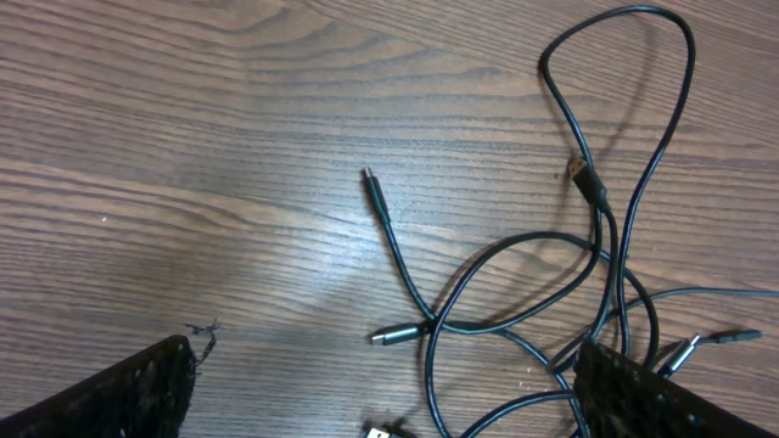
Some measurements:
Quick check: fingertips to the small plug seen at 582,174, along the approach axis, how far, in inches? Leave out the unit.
7.7

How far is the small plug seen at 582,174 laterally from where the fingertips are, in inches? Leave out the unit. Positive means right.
5.4

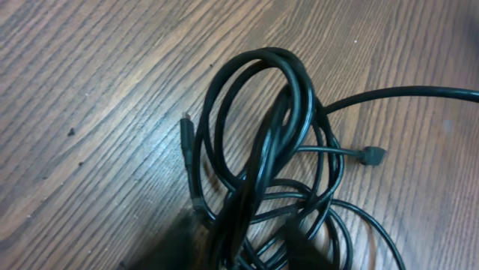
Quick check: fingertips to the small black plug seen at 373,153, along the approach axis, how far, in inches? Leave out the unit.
3.9

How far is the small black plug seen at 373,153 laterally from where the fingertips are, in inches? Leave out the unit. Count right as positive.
4.2

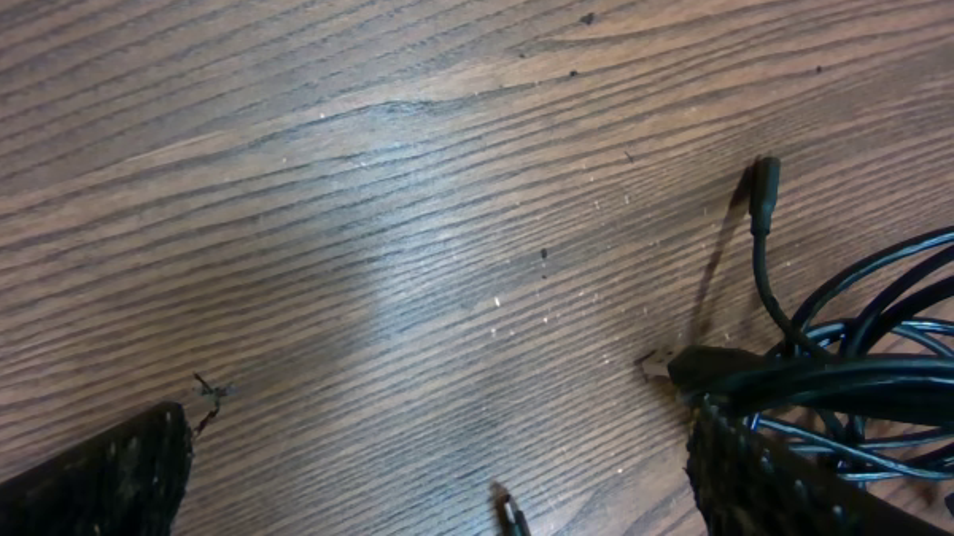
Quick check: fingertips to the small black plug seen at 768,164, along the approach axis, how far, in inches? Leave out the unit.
5.1

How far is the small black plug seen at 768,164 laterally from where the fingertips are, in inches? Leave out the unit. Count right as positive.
5.1

